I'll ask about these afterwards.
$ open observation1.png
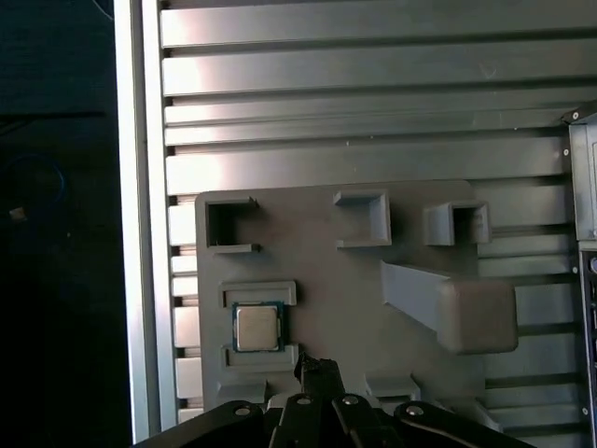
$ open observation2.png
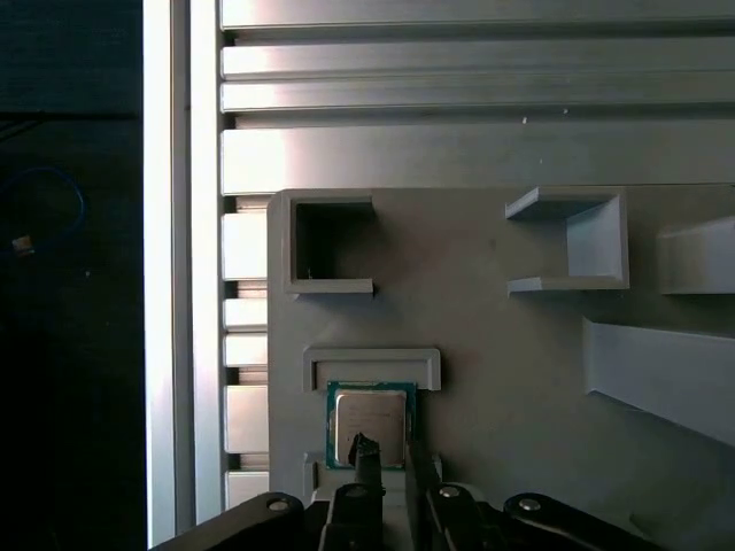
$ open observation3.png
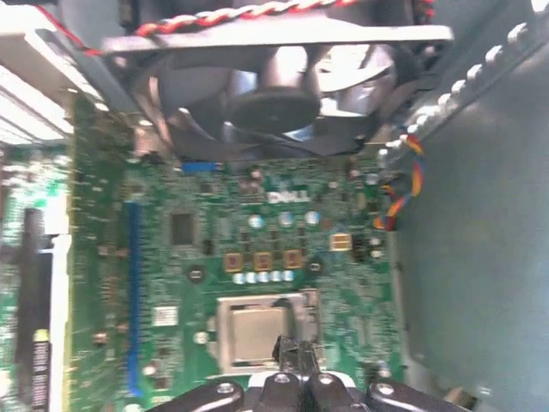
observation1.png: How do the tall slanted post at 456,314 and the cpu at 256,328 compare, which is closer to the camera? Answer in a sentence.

The tall slanted post is closest.

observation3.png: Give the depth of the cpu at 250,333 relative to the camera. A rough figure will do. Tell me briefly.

Close to 0.20 metres.

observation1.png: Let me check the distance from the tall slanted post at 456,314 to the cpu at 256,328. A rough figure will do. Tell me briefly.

~0.16 metres

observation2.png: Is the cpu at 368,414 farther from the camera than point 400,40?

No

